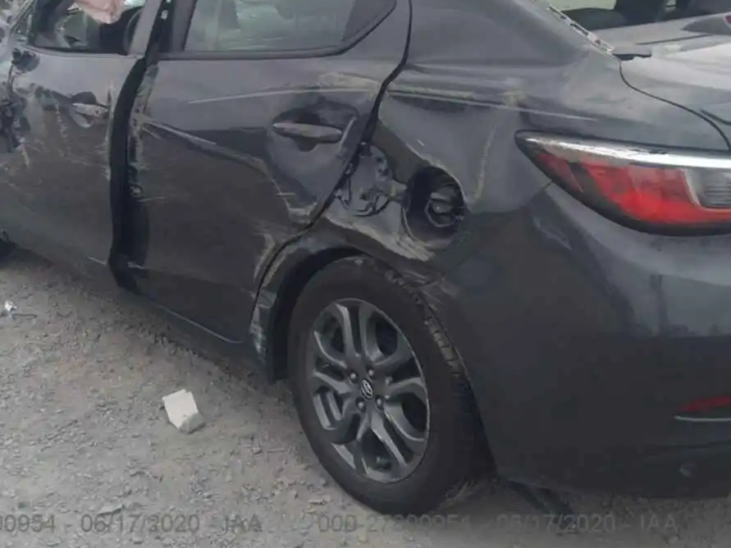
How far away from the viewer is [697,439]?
2861mm

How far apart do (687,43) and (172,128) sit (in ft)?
5.31

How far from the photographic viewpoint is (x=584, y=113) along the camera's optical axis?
2.82 m

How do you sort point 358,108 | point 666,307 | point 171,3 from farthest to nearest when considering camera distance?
point 171,3
point 358,108
point 666,307

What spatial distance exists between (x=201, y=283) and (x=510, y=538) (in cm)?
126

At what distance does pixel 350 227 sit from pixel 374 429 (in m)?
0.60

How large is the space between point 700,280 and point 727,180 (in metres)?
0.23

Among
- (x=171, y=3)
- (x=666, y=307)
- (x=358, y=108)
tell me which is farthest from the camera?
(x=171, y=3)

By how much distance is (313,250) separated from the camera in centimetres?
340

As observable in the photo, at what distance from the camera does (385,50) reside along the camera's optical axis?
3281mm

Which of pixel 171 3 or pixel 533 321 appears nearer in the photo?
pixel 533 321

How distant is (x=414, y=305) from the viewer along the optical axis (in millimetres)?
3144

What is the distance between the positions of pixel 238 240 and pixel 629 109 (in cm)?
137

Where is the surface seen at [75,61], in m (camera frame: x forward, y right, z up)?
(4.33, -1.07, 0.78)

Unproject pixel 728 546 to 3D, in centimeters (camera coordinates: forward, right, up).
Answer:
(342, 101, -75)

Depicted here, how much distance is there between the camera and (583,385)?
287 cm

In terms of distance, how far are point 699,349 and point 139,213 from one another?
2073mm

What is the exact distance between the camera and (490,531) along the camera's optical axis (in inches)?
138

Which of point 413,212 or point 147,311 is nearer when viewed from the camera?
point 413,212

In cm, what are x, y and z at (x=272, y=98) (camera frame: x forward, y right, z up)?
(351, -27, 52)

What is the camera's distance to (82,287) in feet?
17.2

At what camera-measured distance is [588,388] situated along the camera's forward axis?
2.86m

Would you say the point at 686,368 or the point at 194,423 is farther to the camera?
the point at 194,423
